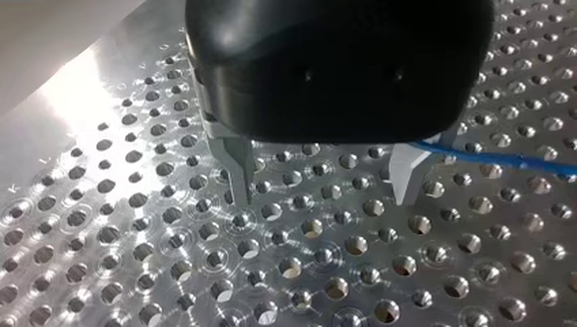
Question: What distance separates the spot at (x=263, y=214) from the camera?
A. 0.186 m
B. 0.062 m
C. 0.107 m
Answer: A

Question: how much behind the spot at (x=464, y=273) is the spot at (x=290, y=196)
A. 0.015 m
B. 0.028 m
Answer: B

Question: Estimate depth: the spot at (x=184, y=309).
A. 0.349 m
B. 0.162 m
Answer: B

